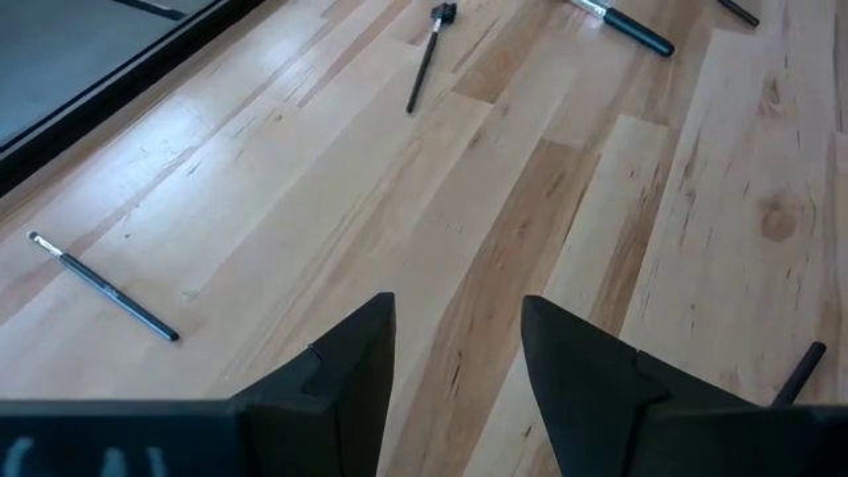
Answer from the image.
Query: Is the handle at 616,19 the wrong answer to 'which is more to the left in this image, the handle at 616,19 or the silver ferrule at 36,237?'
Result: yes
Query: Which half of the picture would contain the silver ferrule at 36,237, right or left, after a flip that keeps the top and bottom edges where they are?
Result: right
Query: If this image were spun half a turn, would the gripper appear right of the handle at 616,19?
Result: yes
